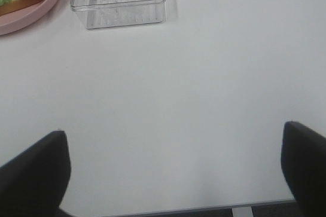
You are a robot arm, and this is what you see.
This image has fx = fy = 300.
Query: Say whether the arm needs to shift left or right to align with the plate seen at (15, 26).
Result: I'd say left.
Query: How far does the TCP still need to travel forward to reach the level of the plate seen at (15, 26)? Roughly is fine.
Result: 0.34 m or so.
